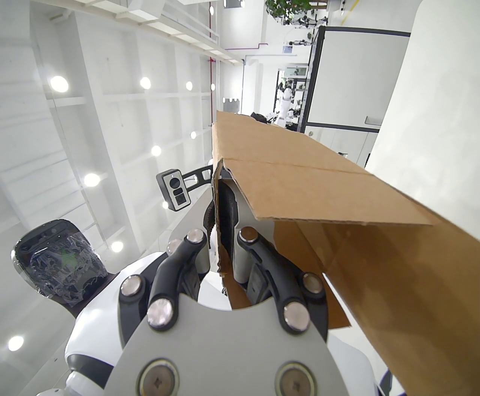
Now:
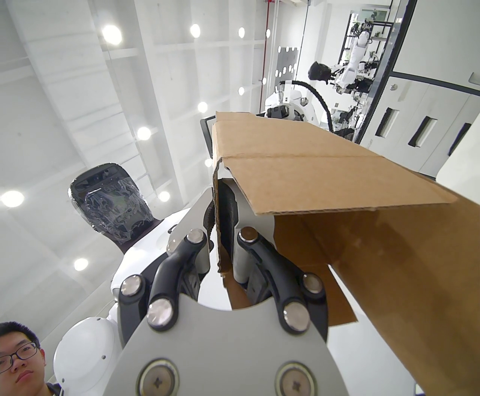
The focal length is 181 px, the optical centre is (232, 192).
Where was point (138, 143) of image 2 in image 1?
[85, 190]
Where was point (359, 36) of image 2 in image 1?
[284, 92]
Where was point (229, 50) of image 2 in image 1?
[180, 99]
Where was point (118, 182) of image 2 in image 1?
[67, 239]
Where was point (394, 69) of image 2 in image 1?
[308, 120]
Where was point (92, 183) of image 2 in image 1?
[37, 243]
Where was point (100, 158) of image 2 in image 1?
[39, 210]
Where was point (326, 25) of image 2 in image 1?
[261, 80]
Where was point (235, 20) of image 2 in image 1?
[183, 75]
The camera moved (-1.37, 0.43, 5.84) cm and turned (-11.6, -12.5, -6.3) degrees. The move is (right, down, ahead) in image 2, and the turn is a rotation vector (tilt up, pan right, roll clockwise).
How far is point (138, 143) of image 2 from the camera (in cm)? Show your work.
Match in image 1: (85, 190)
Lens distortion: small
Without the rotation = (85, 190) rotated by (11.6, 12.5, 6.3) degrees = (141, 143)
Disparity in x = 141 - 138 = 3 px, too small to triangulate
Depth by eye ≈ 385.2 cm
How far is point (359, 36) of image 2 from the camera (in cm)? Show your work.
Match in image 1: (284, 92)
Lens distortion: too large to triangulate
Depth by eye ≈ 138.6 cm
